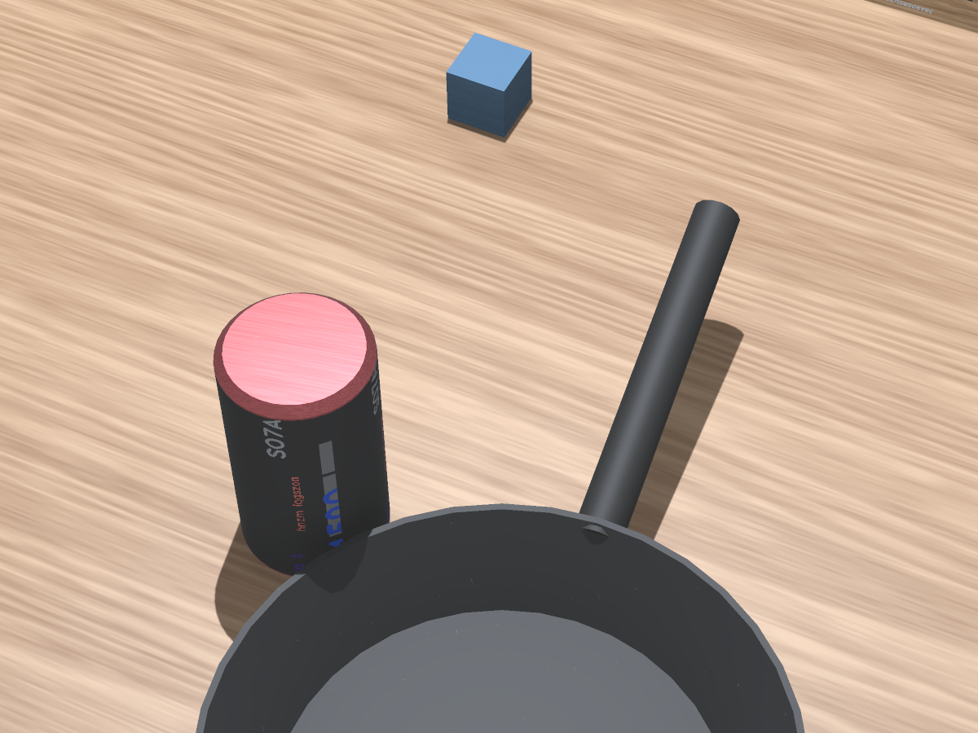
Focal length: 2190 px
farthest of the cube at (x=489, y=84) and the can at (x=302, y=426): The cube.
depth of the surface at (x=276, y=301): 895 millimeters.
distance from the can at (x=302, y=426) to the cube at (x=489, y=84): 298 millimeters.
the surface at (x=317, y=283) camera distance: 1063 millimeters.
line length the surface at (x=555, y=344) to the surface at (x=317, y=283): 121 millimeters.
est. distance the surface at (x=539, y=12) to the surface at (x=276, y=301): 351 millimeters.
